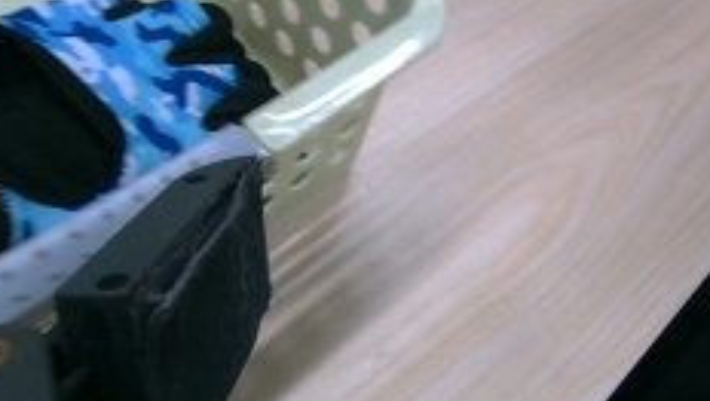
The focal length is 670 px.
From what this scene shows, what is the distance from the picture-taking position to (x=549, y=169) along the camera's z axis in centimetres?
25.1

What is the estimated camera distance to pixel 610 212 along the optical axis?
24.6cm

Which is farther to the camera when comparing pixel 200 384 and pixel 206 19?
pixel 206 19

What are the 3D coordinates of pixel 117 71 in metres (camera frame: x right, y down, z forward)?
(-0.070, -0.039, 0.208)

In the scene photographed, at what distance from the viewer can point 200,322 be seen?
7.9cm

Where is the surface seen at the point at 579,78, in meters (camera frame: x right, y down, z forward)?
(0.098, -0.053, 0.278)

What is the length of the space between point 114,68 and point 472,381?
143 mm

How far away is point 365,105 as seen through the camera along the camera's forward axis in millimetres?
193

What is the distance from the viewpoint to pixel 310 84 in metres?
0.147

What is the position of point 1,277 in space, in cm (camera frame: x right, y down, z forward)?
(-5.6, 1.2, 11.8)

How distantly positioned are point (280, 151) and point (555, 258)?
13.0cm

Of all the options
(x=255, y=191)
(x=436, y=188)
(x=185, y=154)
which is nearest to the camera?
(x=255, y=191)

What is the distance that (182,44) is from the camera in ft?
0.712

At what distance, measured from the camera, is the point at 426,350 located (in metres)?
0.209

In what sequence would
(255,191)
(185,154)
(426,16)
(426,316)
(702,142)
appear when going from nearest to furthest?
(255,191) → (185,154) → (426,16) → (426,316) → (702,142)

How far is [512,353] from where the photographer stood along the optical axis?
0.213m

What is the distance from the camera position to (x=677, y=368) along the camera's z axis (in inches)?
12.29

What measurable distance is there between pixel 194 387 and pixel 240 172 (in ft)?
0.094

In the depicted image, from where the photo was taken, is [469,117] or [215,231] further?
[469,117]

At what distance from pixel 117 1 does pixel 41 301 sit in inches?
5.35

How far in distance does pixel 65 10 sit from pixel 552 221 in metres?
0.176

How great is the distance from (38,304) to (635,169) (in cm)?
21.8

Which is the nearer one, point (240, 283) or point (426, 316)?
point (240, 283)
